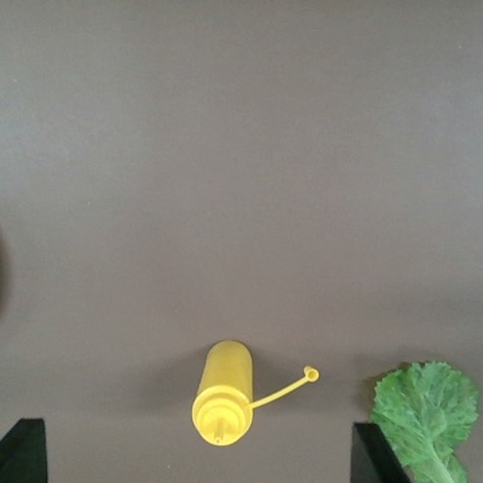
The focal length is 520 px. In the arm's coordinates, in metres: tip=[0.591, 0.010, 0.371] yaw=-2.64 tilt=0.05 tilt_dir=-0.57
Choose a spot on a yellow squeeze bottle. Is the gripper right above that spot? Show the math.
Yellow squeeze bottle: pixel (224, 404)
Where the gripper would land: (232, 277)
Error right in the picture ≈ -0.004 m
Error up in the picture ≈ -0.078 m
Picture right, in the arm's axes = (cos(yaw), sin(yaw)) = (cos(-2.64), sin(-2.64)) = (-0.877, -0.481)
Picture up, in the arm's axes = (-sin(yaw), cos(yaw)) = (0.481, -0.877)
Move = error right × picture right + error up × picture up = -0.004 × (-0.877, -0.481) + (-0.078) × (0.481, -0.877) = (-0.034, 0.070) m
Target = tip + move = (0.591, 0.010) + (-0.034, 0.070) = (0.557, 0.080) m
Length of the move = √((-0.034)² + 0.070²) = 0.078 m
Lined up (within 0.02 m)? 0.078 ≥ 0.02, so no
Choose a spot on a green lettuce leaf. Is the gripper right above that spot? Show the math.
Green lettuce leaf: pixel (424, 411)
Where the gripper would land: (232, 277)
Error right in the picture ≈ 0.193 m
Error up in the picture ≈ -0.137 m
Picture right, in the arm's axes = (cos(yaw), sin(yaw)) = (cos(-2.64), sin(-2.64)) = (-0.877, -0.481)
Picture up, in the arm's axes = (-sin(yaw), cos(yaw)) = (0.481, -0.877)
Move = error right × picture right + error up × picture up = 0.193 × (-0.877, -0.481) + (-0.137) × (0.481, -0.877) = (-0.235, 0.027) m
Target = tip + move = (0.591, 0.010) + (-0.235, 0.027) = (0.356, 0.037) m
Length of the move = √((-0.235)² + 0.027²) = 0.237 m
Lined up (within 0.02 m)? 0.237 ≥ 0.02, so no
